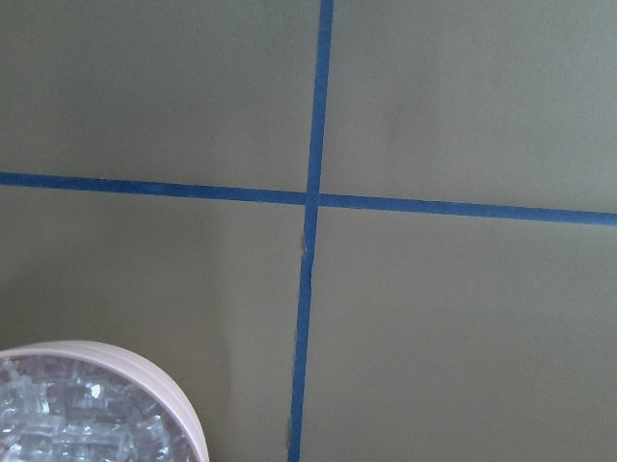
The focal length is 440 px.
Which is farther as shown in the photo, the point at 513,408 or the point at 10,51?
the point at 513,408

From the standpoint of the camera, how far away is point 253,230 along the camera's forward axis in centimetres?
35.2

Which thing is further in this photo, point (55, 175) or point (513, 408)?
point (513, 408)

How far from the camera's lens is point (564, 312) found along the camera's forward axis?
0.368 metres

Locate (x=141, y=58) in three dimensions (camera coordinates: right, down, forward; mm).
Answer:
(-127, -131, 338)

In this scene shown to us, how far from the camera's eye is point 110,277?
0.351m

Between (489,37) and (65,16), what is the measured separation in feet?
1.065

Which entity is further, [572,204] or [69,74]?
[572,204]

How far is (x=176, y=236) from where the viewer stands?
350 mm

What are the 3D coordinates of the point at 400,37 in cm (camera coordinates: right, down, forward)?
(7.1, -14.9, 34.4)

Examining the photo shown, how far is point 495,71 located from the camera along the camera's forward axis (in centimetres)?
34.9

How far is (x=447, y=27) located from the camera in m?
0.344

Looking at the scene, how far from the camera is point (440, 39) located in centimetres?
34.5

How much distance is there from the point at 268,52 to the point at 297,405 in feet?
0.930

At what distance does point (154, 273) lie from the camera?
35.2cm

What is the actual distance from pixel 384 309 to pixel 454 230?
3.37 inches

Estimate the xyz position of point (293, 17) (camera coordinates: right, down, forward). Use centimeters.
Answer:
(-1.2, -16.2, 33.9)

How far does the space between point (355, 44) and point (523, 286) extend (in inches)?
9.32

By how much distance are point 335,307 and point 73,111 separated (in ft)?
0.836

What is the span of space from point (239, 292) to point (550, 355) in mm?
264

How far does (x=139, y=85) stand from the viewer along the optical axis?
1.114 ft
